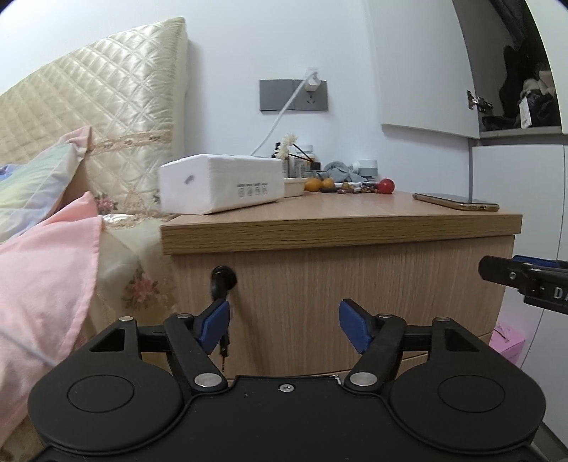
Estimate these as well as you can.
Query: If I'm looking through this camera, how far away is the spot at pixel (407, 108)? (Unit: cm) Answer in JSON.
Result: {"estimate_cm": 60.0}
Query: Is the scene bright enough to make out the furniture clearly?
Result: Yes, the room is evenly lit and the furniture is clearly visible.
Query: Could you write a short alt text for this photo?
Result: A gripper with blue-padded fingers faces a wood-topped bedside cabinet holding a white box and assorted small items, beside a bed with a quilted headboard.
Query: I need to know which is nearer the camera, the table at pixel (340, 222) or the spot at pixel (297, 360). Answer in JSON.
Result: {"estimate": "table at pixel (340, 222)"}
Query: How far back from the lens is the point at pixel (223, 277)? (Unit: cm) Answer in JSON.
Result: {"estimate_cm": 20.8}
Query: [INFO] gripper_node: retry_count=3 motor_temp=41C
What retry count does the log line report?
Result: The log line reports a retry count of 3.
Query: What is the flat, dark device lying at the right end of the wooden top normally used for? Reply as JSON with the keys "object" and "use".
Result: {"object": "smartphone", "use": "making calls, sending messages and running apps"}
